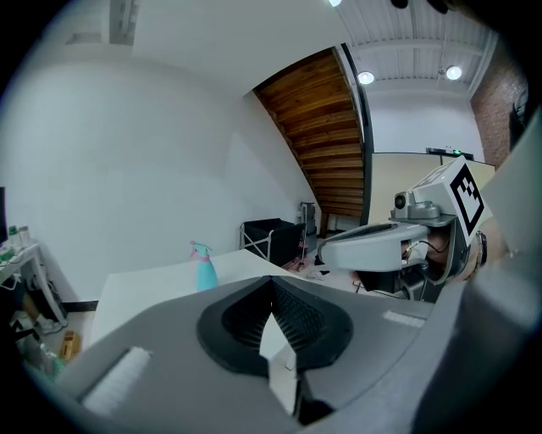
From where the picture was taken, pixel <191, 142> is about 3.4 feet away.
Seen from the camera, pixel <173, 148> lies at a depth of 3.0 feet.
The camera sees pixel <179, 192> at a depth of 3.4 feet.
